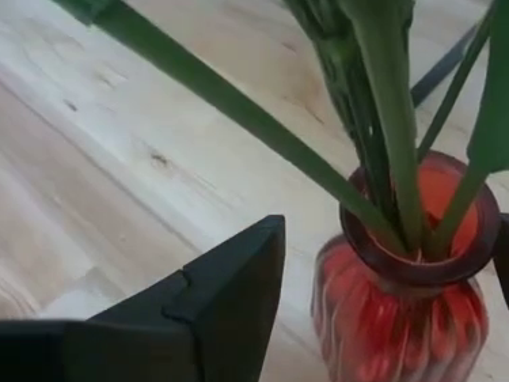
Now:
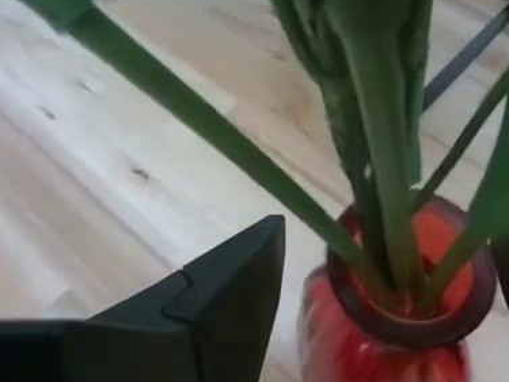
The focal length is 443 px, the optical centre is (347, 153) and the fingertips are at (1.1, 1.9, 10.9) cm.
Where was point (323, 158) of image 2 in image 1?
[333, 141]
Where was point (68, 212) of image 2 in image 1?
[93, 196]
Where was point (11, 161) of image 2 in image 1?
[39, 150]
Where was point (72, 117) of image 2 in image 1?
[94, 108]
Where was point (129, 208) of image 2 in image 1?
[149, 191]
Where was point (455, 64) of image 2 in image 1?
[445, 62]
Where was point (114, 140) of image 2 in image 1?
[134, 129]
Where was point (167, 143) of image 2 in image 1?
[186, 130]
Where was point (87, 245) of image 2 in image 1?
[111, 225]
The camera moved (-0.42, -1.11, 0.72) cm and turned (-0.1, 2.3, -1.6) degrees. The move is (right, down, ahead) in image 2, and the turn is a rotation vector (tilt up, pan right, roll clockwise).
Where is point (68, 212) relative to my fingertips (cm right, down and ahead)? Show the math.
Match in image 1: (93, 196)
Lens distortion: small
Without the rotation = (93, 196) rotated by (0.1, -2.3, 1.6) degrees = (68, 189)
Disparity in y = 189 - 212 = -23 px
Pixels from centre = 189 - 153 = 36 px
Depth = (focal length * move down - pixels from centre * move ahead) / disparity = (443 * (-1.11) - 36 * 0.72) / (-23) = (-491.73 - 25.92) / (-23) = -517.65 / (-23) = 22.5 cm
Right of the camera: about -14.4 cm
Down from the camera: about 3.0 cm
From the fingertips = (right, down, depth) - fingertips = (-14.4, 3.0, 22.5) - (1.1, 1.9, 10.9) = (-15.5, 1.1, 11.6) cm
Is that point where the fingertips would close? no
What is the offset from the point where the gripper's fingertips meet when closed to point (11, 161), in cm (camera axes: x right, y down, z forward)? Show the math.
Match in image 1: (39, 150)
Lens distortion: small
Without the rotation = (39, 150) rotated by (0.1, -2.3, 1.6) degrees = (12, 140)
Disparity in y = 140 - 161 = -21 px
Pixels from centre = 140 - 153 = -13 px
Depth = (focal length * move down - pixels from centre * move ahead) / disparity = (443 * (-1.11) - (-13) * 0.72) / (-21) = (-491.73 - (-9.36)) / (-21) = -482.37 / (-21) = 23.0 cm
Right of the camera: about -17.7 cm
Down from the camera: about 0.4 cm
From the fingertips = (right, down, depth) - fingertips = (-17.7, 0.4, 23.0) - (1.1, 1.9, 10.9) = (-18.8, -1.5, 12.1) cm
Is that point where the fingertips would close? no
